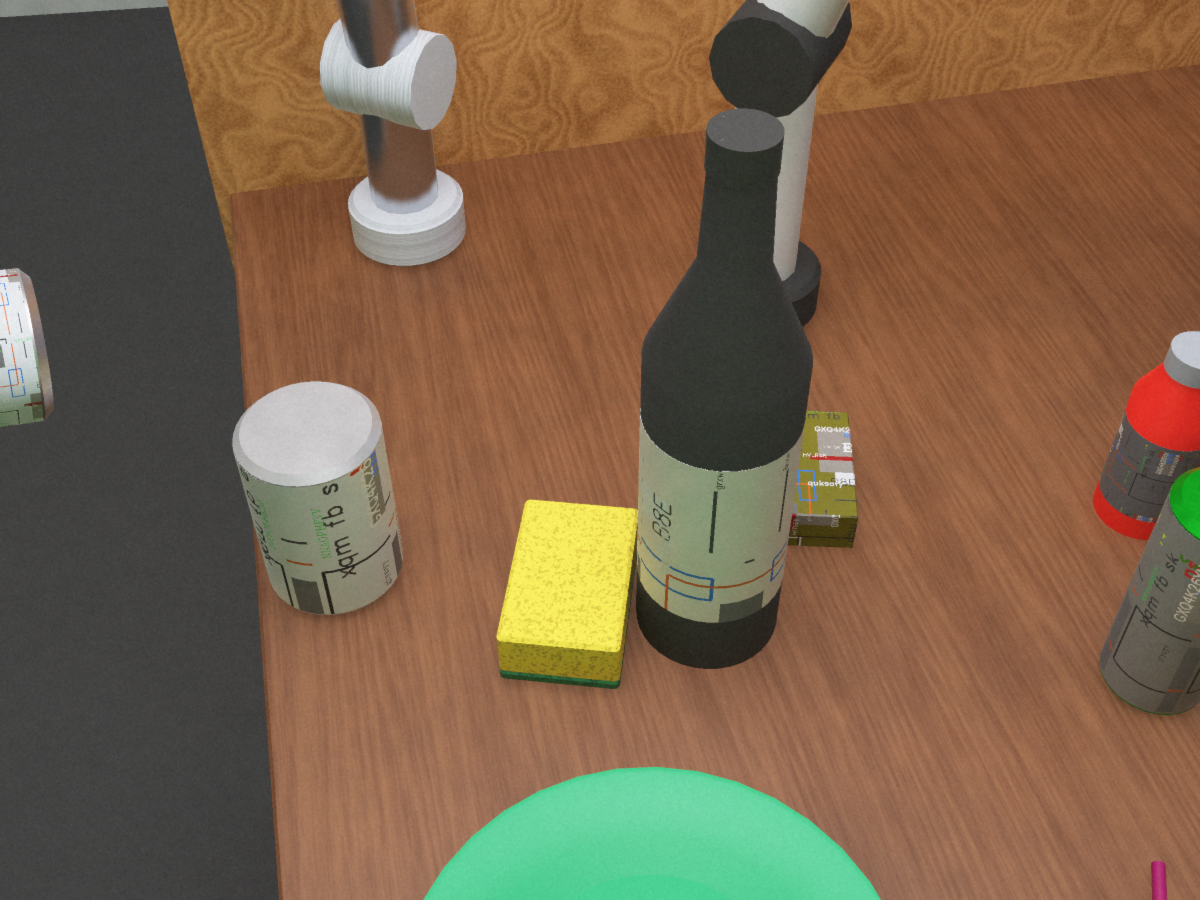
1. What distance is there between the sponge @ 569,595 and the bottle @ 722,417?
165 millimetres
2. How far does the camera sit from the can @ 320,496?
Estimated at 672 millimetres.
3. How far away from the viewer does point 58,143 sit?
The camera is 2456 millimetres from point 58,143.
